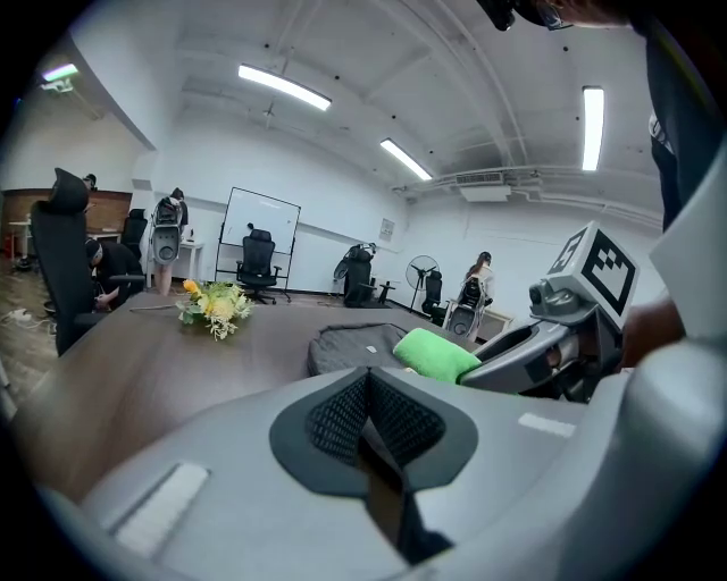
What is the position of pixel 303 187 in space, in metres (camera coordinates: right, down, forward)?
(-1.179, -1.865, 2.888)

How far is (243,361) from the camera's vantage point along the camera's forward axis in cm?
26.5

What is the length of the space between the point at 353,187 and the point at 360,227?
0.907 metres

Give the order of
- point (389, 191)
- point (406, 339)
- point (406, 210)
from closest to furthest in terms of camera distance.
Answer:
point (406, 339)
point (389, 191)
point (406, 210)

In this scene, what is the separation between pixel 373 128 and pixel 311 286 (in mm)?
3228

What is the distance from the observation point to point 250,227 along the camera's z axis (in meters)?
2.327

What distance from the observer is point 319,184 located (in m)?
3.040

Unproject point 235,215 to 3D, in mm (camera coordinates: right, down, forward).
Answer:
(-1994, -1087, 2142)

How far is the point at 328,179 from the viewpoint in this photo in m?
3.118

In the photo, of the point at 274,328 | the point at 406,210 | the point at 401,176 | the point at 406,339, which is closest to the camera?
the point at 406,339

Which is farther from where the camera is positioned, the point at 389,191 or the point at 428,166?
the point at 389,191

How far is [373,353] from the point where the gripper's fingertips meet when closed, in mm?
280

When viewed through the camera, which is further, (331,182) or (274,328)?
(331,182)

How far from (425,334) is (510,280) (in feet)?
11.902

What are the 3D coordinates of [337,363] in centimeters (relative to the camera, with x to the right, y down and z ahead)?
(-4.8, 13.4, 27.6)

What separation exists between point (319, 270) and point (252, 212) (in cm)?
171.3

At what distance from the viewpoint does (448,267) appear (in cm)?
365.0

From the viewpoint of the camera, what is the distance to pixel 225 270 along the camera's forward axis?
237.3 centimetres

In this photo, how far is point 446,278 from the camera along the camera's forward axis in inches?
143.59

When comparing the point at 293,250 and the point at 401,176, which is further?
the point at 401,176

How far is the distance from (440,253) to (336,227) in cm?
243.7

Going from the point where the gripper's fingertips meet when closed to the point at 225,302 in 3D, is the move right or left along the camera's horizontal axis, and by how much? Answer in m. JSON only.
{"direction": "left", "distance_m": 0.356}

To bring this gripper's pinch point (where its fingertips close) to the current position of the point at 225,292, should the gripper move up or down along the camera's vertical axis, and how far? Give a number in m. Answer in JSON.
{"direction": "up", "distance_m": 0.038}

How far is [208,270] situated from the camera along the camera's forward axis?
229.6 cm

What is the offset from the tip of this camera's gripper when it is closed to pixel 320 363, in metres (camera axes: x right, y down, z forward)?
(-0.077, 0.066, 0.133)

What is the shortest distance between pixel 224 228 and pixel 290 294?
1662 mm

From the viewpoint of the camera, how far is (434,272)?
3225mm
